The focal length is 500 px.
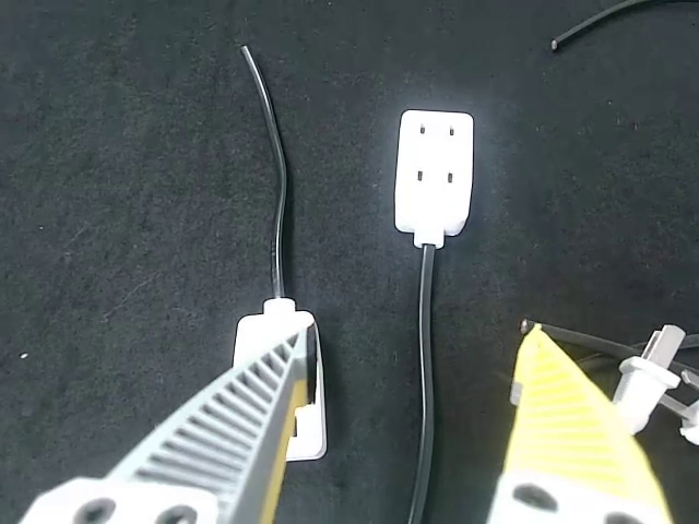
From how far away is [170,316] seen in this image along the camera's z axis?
0.628 ft

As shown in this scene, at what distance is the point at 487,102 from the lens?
0.745 feet

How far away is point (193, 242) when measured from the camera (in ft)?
0.665

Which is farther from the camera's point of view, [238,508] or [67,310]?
[67,310]

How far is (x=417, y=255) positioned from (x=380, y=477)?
0.273 feet

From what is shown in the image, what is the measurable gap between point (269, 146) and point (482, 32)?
119mm

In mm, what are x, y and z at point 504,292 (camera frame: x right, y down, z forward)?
(65, 14, 194)

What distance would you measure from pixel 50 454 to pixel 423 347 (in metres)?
0.137

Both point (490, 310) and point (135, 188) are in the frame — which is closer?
point (490, 310)

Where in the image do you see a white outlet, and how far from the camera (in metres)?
[437, 168], 0.193 metres

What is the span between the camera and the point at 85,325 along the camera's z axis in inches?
7.51

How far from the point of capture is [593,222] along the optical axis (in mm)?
204

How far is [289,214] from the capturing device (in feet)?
0.680

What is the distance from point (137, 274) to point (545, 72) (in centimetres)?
20.2

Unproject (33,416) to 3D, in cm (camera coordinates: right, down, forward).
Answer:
(-10.9, 5.7, 17.9)

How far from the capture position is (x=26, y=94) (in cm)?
23.2

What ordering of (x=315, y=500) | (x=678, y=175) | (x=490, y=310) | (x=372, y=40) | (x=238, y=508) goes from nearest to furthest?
(x=238, y=508)
(x=315, y=500)
(x=490, y=310)
(x=678, y=175)
(x=372, y=40)

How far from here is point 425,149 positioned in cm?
19.5
